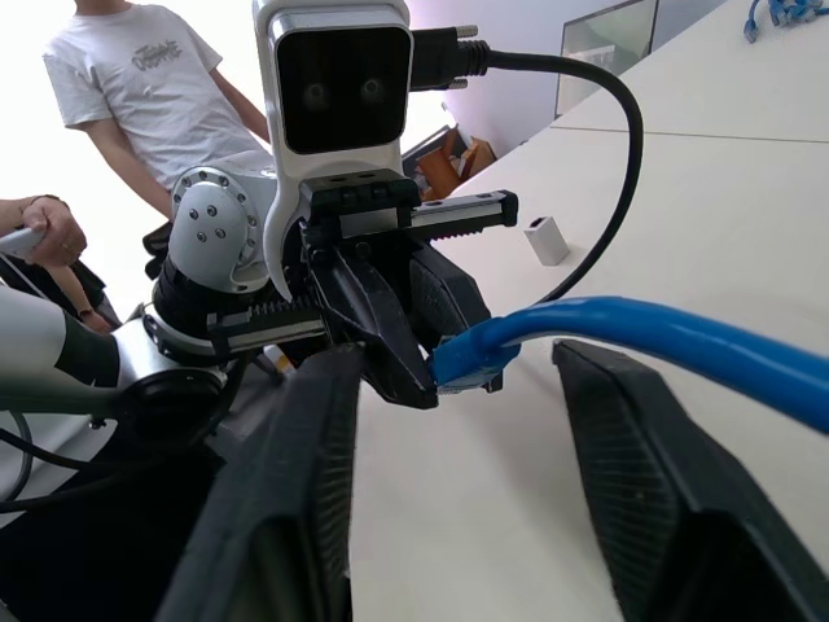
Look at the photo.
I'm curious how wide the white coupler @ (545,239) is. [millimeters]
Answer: roughly 24 millimeters
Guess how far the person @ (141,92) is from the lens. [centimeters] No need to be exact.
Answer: roughly 104 centimeters
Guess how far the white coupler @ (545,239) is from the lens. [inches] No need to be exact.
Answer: roughly 16 inches
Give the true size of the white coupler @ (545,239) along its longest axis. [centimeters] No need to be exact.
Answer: roughly 4 centimeters
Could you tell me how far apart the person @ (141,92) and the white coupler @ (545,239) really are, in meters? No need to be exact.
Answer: roughly 1.00 meters
